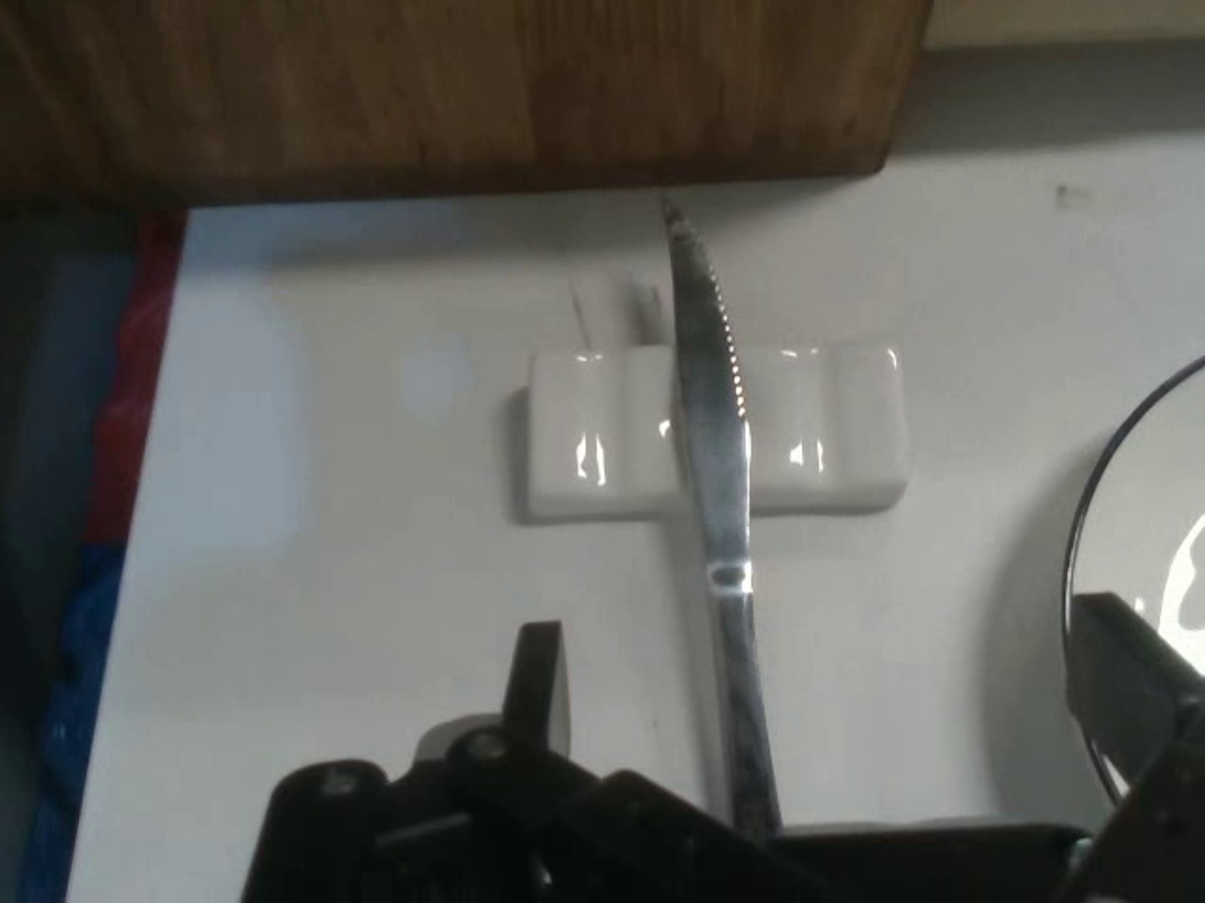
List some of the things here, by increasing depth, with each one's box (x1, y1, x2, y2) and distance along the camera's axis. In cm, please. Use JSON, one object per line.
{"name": "white plate", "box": [1064, 357, 1205, 800], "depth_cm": 28.6}
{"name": "silver table knife", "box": [663, 199, 781, 839], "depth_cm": 30.4}
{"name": "white ceramic cutlery rest", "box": [527, 341, 909, 521], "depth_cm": 30.7}

